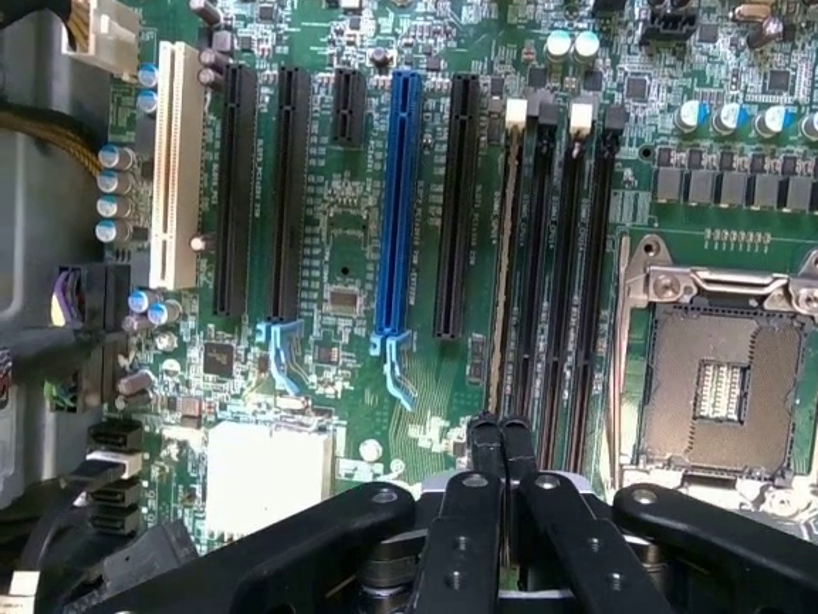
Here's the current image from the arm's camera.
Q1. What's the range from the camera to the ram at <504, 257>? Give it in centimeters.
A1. 19.5 centimeters

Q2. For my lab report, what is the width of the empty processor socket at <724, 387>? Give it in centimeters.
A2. 4.7 centimeters

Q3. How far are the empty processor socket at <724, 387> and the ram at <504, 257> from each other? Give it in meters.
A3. 0.088 meters

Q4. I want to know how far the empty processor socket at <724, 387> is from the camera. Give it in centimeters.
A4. 19.1 centimeters

